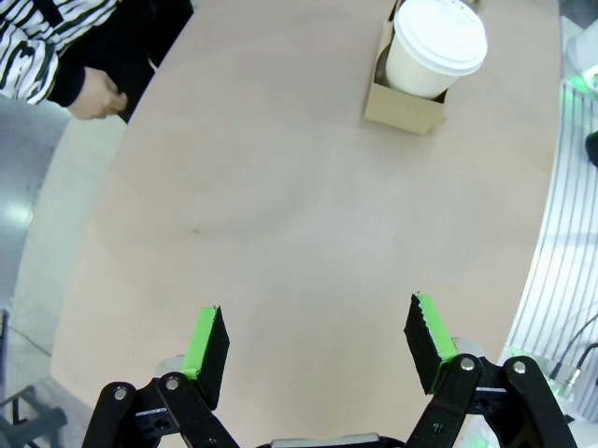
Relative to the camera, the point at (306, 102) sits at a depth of 43.0 centimetres.
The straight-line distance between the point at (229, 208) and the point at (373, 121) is 21.7 centimetres.
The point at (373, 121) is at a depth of 42.0 centimetres.
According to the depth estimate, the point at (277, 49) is 44.2 centimetres from the camera.
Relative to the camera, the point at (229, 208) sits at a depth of 42.1 centimetres.
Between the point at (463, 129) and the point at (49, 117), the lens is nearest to the point at (463, 129).
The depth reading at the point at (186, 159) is 43.4 centimetres.
